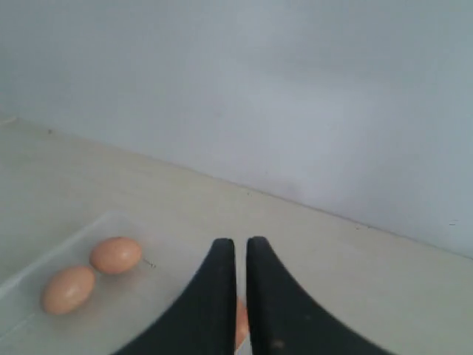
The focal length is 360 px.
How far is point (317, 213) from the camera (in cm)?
52.9
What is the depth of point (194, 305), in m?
0.078
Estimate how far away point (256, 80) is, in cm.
46.9
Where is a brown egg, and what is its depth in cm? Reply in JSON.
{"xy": [69, 288], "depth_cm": 37.3}
